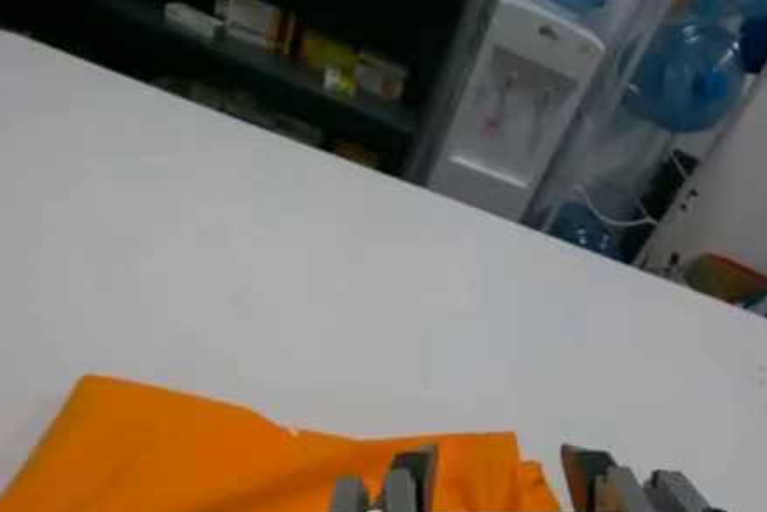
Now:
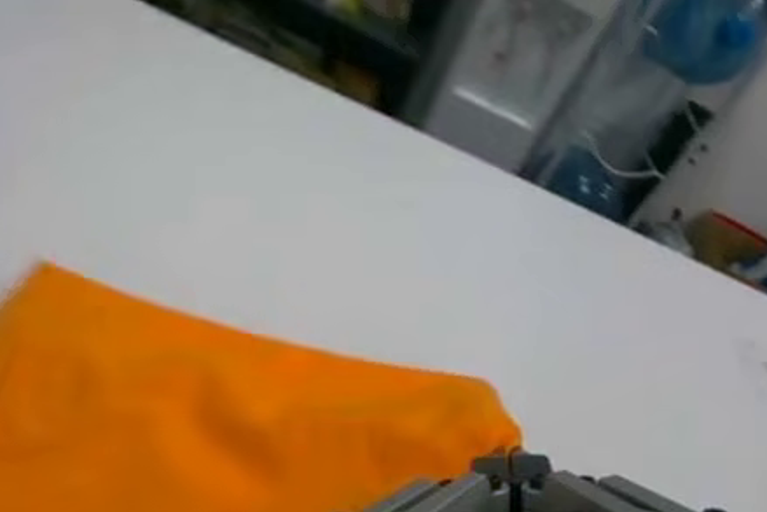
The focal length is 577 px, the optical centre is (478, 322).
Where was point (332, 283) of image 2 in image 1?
[352, 329]
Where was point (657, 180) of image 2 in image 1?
[652, 227]
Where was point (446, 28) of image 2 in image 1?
[438, 102]
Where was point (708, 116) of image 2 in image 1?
[695, 162]
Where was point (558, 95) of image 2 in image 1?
[549, 154]
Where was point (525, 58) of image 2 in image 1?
[514, 123]
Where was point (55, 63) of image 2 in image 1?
[91, 149]
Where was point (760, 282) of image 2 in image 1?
[766, 315]
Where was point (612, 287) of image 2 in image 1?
[618, 320]
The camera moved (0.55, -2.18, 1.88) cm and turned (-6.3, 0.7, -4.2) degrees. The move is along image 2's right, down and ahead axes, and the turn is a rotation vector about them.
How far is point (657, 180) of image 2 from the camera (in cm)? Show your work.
Match in image 1: (652, 227)
Lens distortion: small
Corrected for the turn = (652, 227) rotated by (6.3, -0.7, 4.2) degrees = (657, 174)
Disparity in y = 174 - 180 = -6 px, too small to triangulate
Depth ≈ 178.2 cm
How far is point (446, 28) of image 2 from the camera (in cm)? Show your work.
Match in image 1: (438, 102)
Lens distortion: small
Corrected for the turn = (438, 102) rotated by (6.3, -0.7, 4.2) degrees = (448, 23)
Disparity in y = 23 - 28 = -5 px, too small to triangulate
Depth ≈ 155.5 cm
